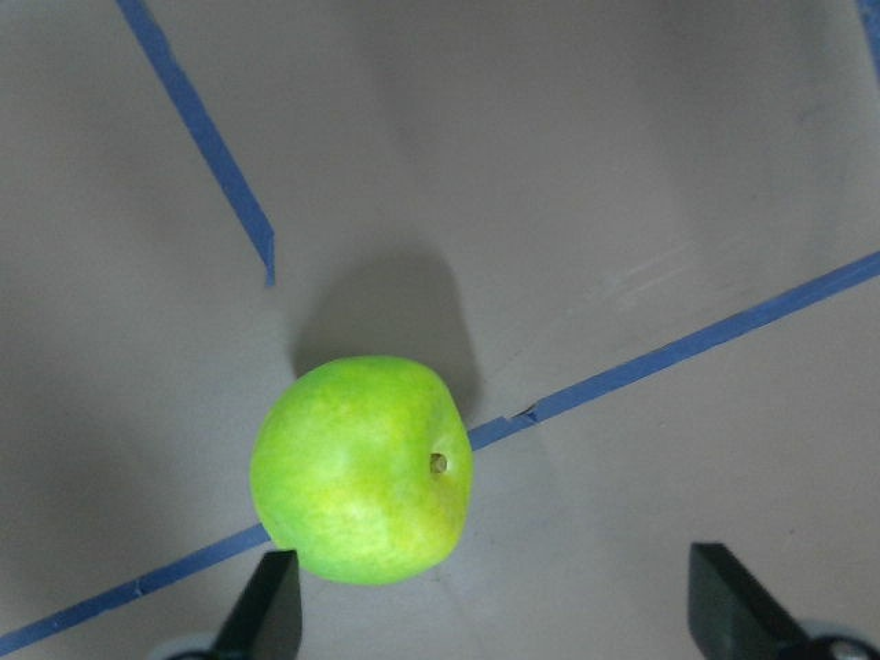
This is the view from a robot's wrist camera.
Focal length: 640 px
> How far past the fingertips, in the pointing direction, is the green apple located at <362, 466>?
~4.9 cm
> What is the two-direction offset between the gripper axis and the green apple located at <362, 466>?
3.8 cm to the left; 0.8 cm up
